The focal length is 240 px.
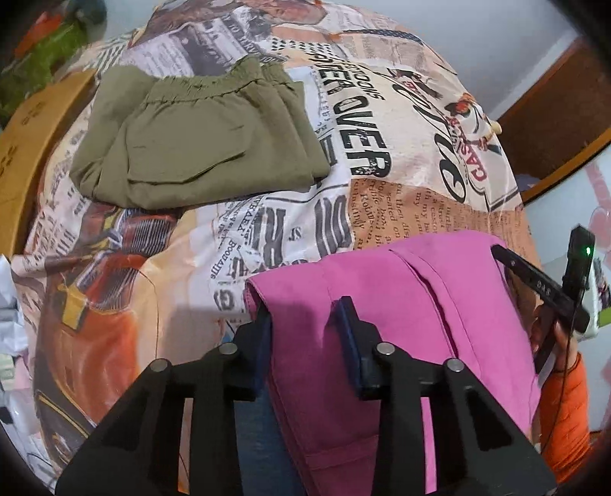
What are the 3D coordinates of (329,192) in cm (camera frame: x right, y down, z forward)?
(1.9, -4.5, 18.5)

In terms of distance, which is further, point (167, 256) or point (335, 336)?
point (167, 256)

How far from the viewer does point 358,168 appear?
18.8 cm

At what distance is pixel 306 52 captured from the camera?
0.317 metres

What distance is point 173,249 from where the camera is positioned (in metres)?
0.170

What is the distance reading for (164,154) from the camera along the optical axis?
0.180 meters

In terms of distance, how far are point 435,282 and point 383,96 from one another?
0.778 feet

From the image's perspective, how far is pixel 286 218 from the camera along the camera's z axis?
185 millimetres

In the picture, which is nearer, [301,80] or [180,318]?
[180,318]

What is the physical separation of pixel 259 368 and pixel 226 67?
16.46 inches

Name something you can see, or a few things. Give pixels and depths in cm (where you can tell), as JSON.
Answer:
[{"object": "wooden board", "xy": [26, 137]}, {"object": "printed bedspread", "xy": [343, 213], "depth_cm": 18.5}]

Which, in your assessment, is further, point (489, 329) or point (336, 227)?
point (336, 227)

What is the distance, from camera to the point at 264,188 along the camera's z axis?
0.188m

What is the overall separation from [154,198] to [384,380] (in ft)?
0.708

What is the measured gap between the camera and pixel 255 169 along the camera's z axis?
0.612 ft

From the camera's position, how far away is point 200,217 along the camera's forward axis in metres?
0.185

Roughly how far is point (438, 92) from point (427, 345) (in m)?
0.477

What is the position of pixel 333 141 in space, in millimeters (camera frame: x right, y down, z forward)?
(26, -100, 204)
